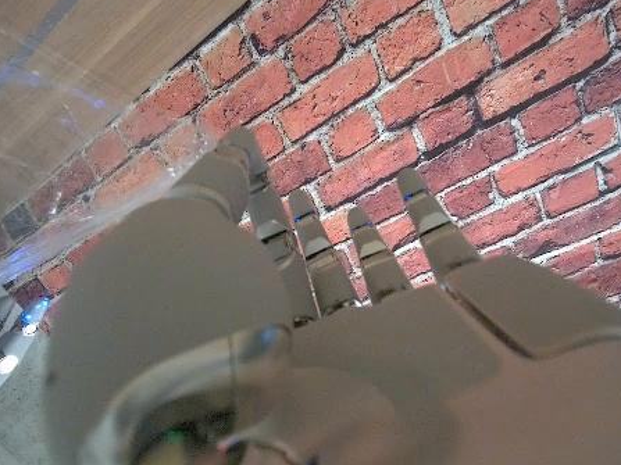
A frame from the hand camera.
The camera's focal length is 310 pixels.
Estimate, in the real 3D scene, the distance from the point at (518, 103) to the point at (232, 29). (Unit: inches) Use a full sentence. The point at (518, 103) and the point at (232, 29) are 19.0 in apart.
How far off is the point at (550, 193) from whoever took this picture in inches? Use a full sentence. From the viewpoint of this photo, the point at (550, 193) is 22.5 in away.
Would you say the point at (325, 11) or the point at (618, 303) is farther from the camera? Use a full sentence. In terms of distance to the camera, between the point at (325, 11) and the point at (618, 303) the larger belongs to the point at (618, 303).
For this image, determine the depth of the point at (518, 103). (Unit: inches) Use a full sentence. The point at (518, 103) appears at a camera distance of 20.5 in.
